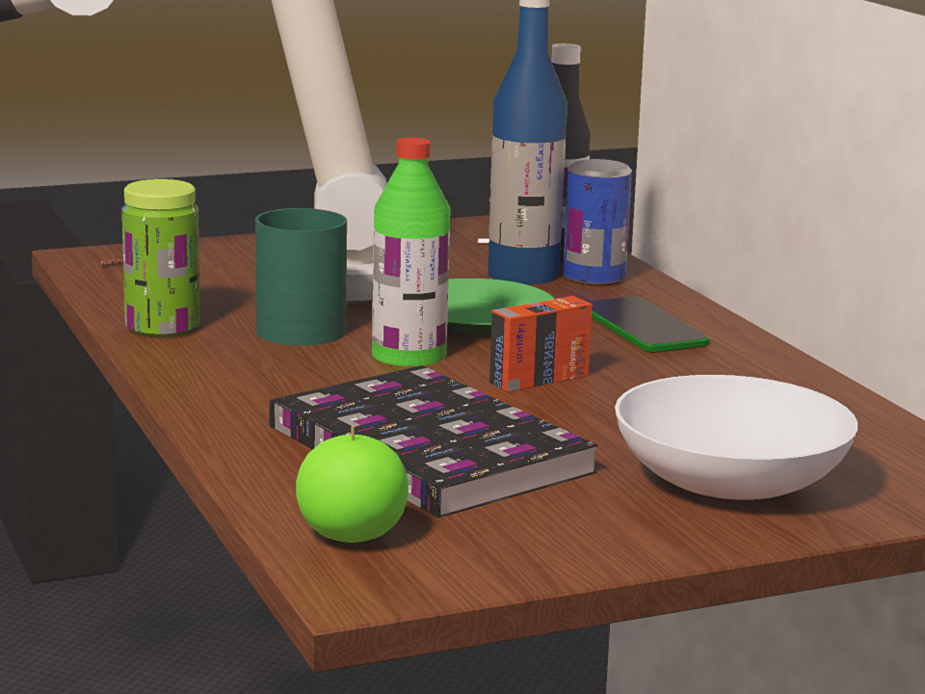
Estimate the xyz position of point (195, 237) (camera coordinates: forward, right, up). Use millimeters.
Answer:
(1808, -249, 102)

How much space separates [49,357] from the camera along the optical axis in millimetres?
3305

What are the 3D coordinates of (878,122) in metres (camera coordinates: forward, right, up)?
(1.886, 0.404, 0.218)

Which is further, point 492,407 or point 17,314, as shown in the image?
point 17,314

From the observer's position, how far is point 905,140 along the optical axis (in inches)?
72.76

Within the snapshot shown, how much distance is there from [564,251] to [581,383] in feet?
1.273

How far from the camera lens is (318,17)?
6.124 feet

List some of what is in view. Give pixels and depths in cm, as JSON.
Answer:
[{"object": "box", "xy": [540, 343], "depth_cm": 170.8}, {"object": "bottle", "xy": [528, 159], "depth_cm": 197.8}]

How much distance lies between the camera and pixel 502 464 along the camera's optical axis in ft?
4.852

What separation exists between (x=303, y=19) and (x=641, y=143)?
61.0cm

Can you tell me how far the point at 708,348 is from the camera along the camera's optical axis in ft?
6.025

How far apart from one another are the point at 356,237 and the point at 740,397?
0.493 meters

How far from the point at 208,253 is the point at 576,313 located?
0.538 m

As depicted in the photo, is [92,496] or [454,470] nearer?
[454,470]

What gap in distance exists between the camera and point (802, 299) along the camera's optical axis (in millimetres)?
2044

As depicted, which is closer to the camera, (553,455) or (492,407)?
(553,455)

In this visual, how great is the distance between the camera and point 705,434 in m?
1.581

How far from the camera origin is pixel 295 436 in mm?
1577
